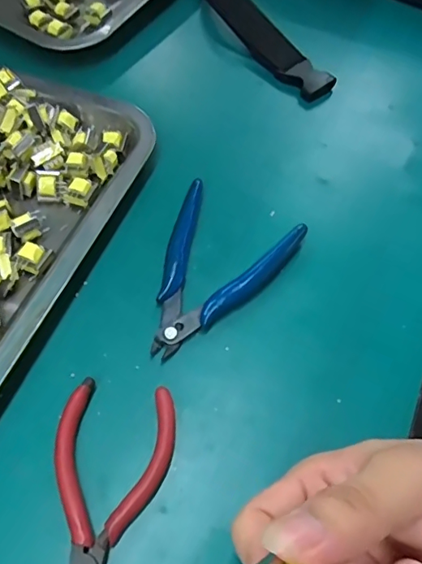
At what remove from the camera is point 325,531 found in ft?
0.505

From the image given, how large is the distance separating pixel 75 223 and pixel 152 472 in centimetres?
16.5

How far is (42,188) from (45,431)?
0.504ft

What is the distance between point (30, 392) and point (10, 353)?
0.081 ft

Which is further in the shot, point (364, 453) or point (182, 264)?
point (182, 264)

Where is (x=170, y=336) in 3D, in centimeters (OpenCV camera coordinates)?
(-2.3, 3.0, 28.1)

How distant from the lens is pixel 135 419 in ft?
0.876

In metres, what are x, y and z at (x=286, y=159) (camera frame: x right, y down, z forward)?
(0.059, -0.096, 0.391)

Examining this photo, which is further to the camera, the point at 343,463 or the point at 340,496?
the point at 343,463

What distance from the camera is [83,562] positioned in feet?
0.724

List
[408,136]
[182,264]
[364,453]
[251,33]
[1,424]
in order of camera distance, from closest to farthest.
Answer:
[364,453] → [1,424] → [182,264] → [408,136] → [251,33]

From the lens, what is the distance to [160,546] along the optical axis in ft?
0.763

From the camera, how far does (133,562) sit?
230 millimetres

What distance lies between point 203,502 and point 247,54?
34.9 cm

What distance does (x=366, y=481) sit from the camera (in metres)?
0.172

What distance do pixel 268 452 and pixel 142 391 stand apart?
2.91 inches

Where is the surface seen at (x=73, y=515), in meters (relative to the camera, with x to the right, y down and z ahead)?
(-0.063, 0.107, 0.230)

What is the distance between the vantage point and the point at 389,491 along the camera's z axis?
0.546ft

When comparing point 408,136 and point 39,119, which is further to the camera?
point 408,136

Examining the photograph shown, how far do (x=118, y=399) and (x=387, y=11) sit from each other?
0.423 metres

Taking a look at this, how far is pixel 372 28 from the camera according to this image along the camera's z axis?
17.38 inches

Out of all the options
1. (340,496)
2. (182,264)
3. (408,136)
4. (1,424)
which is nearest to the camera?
(340,496)

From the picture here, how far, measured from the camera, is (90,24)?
1.416 ft
